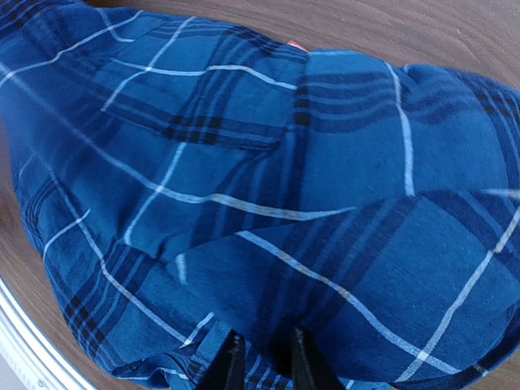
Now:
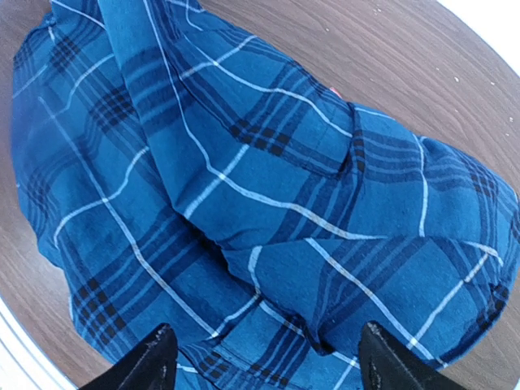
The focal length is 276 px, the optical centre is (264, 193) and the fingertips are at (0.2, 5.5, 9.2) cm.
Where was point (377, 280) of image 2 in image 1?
[351, 274]
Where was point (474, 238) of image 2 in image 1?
[497, 182]
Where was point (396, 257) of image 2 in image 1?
[372, 235]
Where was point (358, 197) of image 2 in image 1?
[309, 161]
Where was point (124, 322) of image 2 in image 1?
[103, 335]
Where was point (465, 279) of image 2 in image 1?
[496, 249]
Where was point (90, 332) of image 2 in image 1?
[82, 345]
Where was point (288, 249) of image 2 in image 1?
[217, 250]
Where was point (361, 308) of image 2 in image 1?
[337, 316]
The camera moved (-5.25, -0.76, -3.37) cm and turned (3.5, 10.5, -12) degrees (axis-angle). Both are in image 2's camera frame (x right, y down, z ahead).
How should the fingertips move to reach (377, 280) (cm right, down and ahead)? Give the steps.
In image 1: (351, 274)
Lens distortion: too large to triangulate
Estimated depth ~ 12.9 cm
Right of the camera ~ 5.9 cm
Down from the camera ~ 4.5 cm
From the fingertips = (right, down, depth) - fingertips = (5.9, 4.5, 12.9) - (0.2, 5.5, 9.2) = (5.7, -1.0, 3.7) cm
Would the fingertips close on that exact spot? no
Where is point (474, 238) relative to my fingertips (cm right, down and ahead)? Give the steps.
In image 1: (497, 182)
Lens distortion: too large to triangulate
Estimated depth ~ 12.3 cm
Right of the camera ~ 11.9 cm
Down from the camera ~ 2.5 cm
From the fingertips = (right, down, depth) - fingertips = (11.9, 2.5, 12.3) - (0.2, 5.5, 9.2) = (11.7, -3.0, 3.1) cm
Would the fingertips close on that exact spot? no
